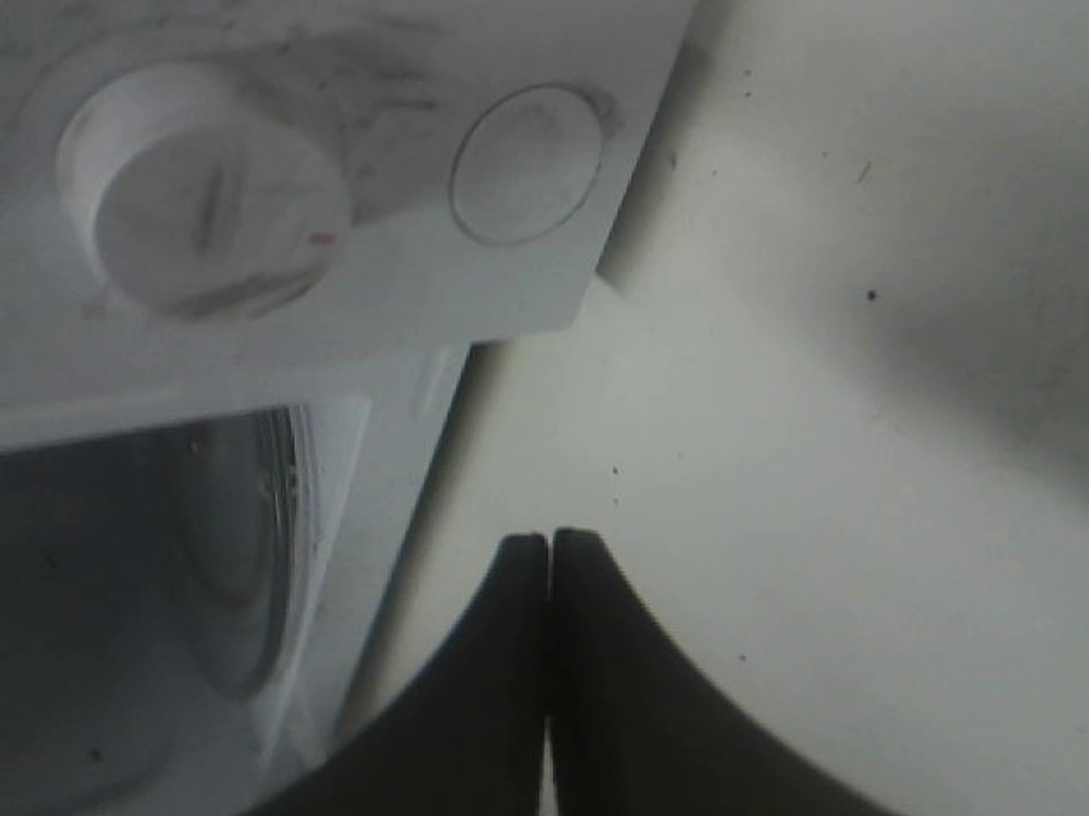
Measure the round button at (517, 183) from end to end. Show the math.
True size ≈ 3.4 cm
Opposite edges: (488, 243), (566, 88)
Apparent size = sqrt((566 - 488)^2 + (243 - 88)^2) = 174 px
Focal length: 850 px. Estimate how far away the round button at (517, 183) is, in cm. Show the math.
Distance from the camera = focal length * true size / apparent size = 850 * 3.4 / 174 = 16.6 cm
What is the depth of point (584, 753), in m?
0.079
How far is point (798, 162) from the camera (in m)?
0.172
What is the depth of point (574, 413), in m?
0.246
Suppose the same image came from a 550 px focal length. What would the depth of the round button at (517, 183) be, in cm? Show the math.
Distance from the camera = focal length * true size / apparent size = 550 * 3.4 / 174 = 10.7 cm
